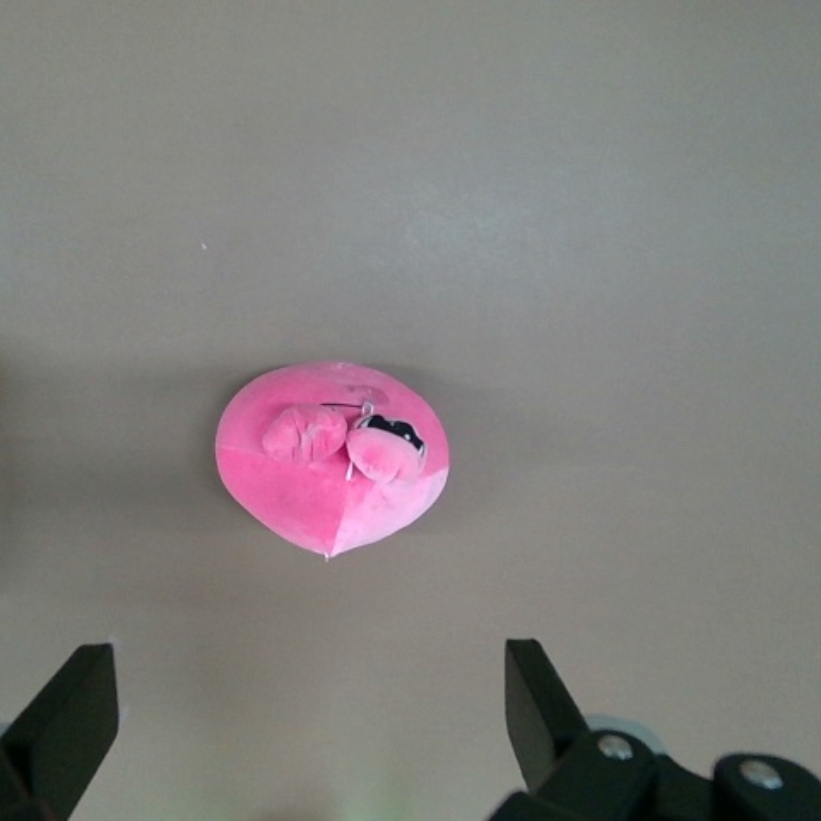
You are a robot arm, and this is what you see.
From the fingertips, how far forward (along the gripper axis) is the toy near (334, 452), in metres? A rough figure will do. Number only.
0.30
